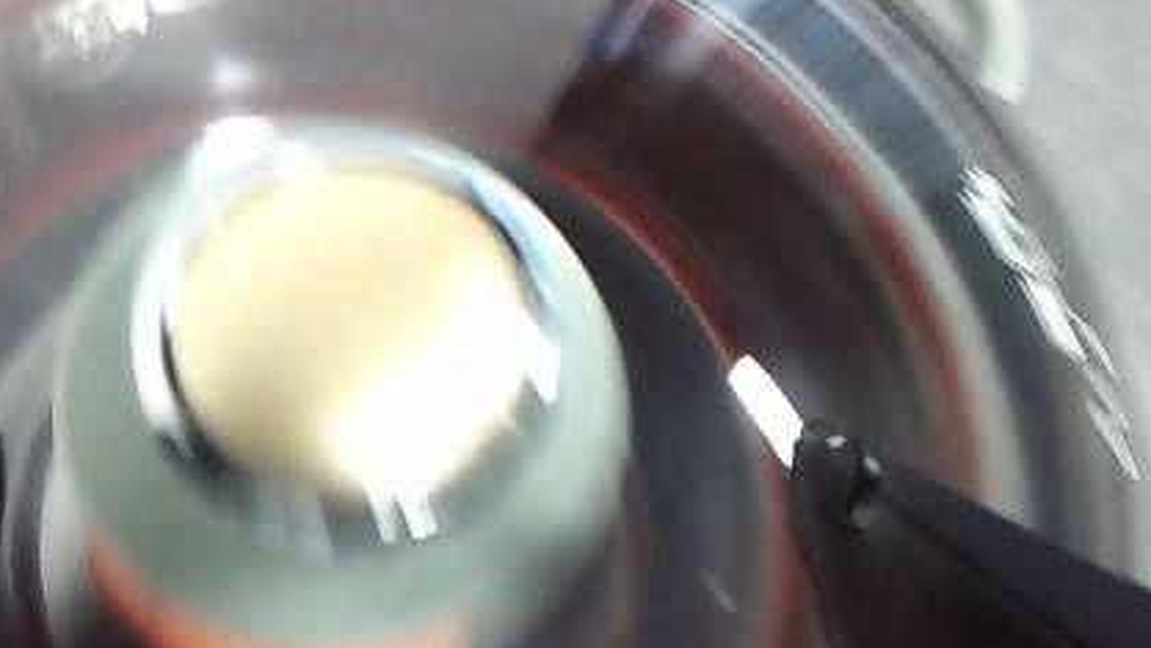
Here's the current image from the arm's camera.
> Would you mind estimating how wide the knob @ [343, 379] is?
Around 3.9 cm
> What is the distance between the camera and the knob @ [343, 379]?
Around 13.6 cm
